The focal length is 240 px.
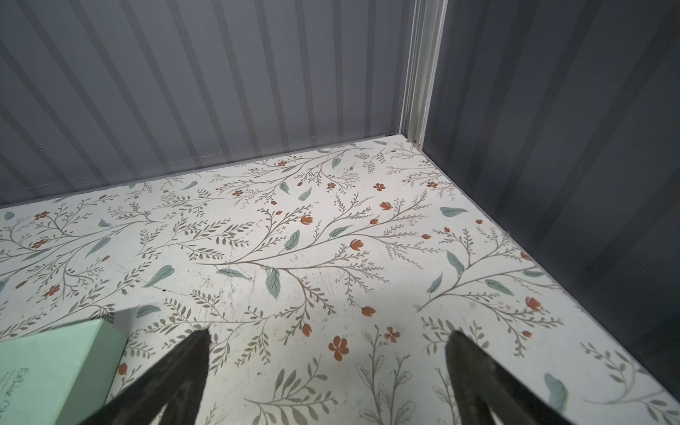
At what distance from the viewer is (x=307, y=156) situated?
0.43 metres

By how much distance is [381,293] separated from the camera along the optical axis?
227 mm

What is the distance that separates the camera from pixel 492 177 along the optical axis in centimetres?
33.9

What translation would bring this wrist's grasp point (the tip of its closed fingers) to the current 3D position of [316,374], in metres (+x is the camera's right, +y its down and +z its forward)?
(-0.011, 0.069, 0.088)

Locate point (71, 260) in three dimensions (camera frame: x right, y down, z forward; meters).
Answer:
(-0.307, 0.058, 0.283)

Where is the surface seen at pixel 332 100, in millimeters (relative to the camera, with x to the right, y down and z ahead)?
(4, -182, 432)

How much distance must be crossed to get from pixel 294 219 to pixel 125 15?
32.4cm

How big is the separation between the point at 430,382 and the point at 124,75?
49.9cm

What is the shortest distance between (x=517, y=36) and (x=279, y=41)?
1.018ft

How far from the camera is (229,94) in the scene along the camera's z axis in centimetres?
39.0

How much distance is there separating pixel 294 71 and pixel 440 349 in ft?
1.32

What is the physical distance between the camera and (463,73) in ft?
1.18

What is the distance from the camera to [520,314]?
0.671 feet

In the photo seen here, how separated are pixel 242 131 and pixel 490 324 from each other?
43.3 cm

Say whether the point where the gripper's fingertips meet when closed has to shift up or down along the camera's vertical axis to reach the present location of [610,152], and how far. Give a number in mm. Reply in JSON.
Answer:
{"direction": "up", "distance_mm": 97}

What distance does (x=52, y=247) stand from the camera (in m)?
0.30

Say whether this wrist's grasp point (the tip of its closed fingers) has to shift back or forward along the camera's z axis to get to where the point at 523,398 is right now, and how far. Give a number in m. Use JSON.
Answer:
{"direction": "back", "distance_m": 0.034}

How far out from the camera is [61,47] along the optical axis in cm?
30.8

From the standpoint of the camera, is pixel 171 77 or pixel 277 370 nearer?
pixel 277 370

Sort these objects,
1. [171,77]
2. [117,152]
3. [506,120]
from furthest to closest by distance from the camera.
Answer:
[117,152] → [171,77] → [506,120]

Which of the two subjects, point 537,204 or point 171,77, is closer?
point 537,204

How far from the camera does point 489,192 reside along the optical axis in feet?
1.14

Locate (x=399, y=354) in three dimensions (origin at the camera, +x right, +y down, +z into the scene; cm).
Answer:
(5.5, 10.8, 18.9)

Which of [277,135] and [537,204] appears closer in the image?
[537,204]

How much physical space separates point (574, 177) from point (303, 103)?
377 mm

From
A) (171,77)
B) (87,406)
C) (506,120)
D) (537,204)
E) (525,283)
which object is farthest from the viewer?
(171,77)

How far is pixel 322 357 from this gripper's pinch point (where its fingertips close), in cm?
11.4
